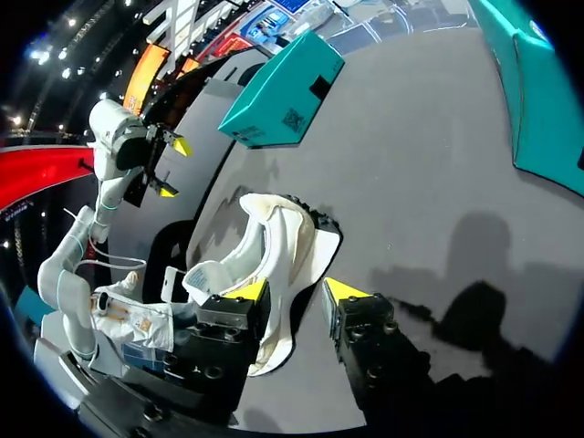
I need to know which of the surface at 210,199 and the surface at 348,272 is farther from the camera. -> The surface at 210,199
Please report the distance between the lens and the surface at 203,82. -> 196.3 cm
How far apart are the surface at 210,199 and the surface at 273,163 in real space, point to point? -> 54.0 cm
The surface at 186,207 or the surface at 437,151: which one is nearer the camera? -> The surface at 437,151
